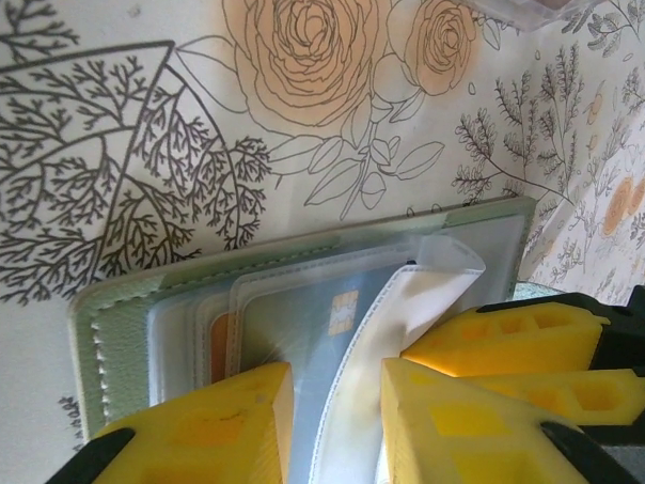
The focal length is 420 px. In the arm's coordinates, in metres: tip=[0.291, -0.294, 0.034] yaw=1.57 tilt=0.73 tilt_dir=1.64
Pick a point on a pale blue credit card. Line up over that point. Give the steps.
Pale blue credit card: pixel (336, 313)
Spot straight below the gripper: (299, 350)
Error right in the picture ≈ 0.012 m
Error up in the picture ≈ 0.006 m
Picture right, in the arm's axes = (cos(yaw), sin(yaw)) = (cos(1.57), sin(1.57)) = (0.001, 1.000)
Picture up, in the arm's axes = (-sin(yaw), cos(yaw)) = (-1.000, 0.001)
Move = error right × picture right + error up × picture up = 0.012 × (0.001, 1.000) + 0.006 × (-1.000, 0.001) = (-0.006, 0.012) m
Target = tip + move = (0.291, -0.294) + (-0.006, 0.012) = (0.285, -0.282) m
Length of the move = √((-0.006)² + 0.012²) = 0.013 m
Lined up before the move (within 0.02 m)? 0.013 < 0.02, so yes
